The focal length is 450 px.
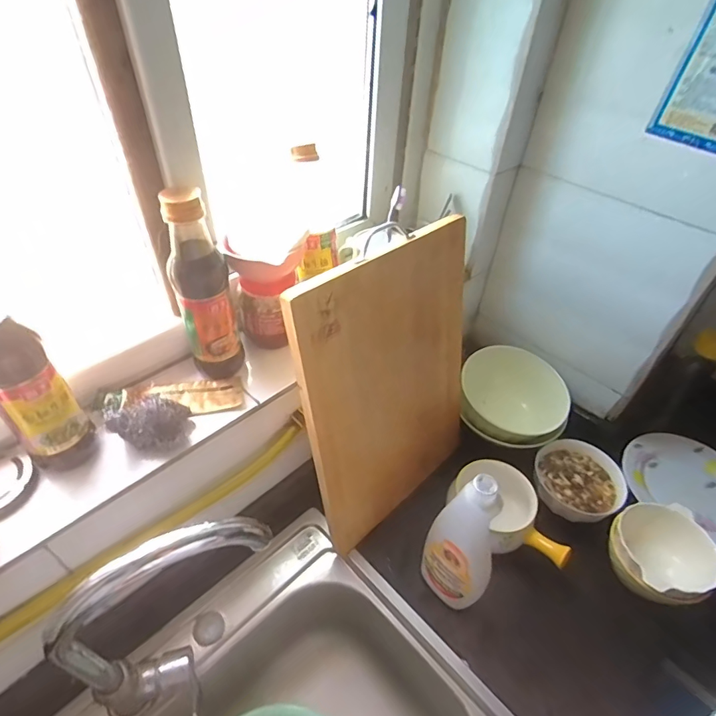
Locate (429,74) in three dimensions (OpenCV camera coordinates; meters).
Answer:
(0.108, -0.428, 0.684)

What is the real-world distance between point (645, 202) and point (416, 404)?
1.465 ft

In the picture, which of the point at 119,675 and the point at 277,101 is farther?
the point at 277,101

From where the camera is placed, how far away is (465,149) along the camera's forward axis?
0.748 meters

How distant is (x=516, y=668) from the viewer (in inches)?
23.78

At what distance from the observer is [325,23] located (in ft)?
2.067

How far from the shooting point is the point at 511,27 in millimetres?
590

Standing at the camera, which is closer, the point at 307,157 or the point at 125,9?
the point at 125,9

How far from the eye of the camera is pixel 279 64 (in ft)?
2.222

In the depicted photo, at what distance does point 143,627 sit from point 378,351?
46.7cm

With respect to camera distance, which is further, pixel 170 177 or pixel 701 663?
pixel 701 663

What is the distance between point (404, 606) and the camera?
2.091 ft

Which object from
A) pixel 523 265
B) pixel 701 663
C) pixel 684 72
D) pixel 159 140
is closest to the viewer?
pixel 159 140

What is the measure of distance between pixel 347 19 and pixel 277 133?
0.632 ft

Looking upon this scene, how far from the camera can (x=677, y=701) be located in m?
0.645

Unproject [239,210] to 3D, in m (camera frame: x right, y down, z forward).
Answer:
(-0.212, -0.265, 0.811)

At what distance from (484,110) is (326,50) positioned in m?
0.246

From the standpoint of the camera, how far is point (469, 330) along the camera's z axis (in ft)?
3.122

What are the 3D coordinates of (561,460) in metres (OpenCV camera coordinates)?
(0.353, 0.178, 0.785)

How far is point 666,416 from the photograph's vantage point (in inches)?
43.85

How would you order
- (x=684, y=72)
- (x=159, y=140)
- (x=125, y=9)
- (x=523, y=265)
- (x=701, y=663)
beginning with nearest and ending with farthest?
(x=125, y=9), (x=159, y=140), (x=684, y=72), (x=701, y=663), (x=523, y=265)

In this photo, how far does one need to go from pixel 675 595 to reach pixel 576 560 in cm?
13.9

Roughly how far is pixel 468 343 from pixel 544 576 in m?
0.458
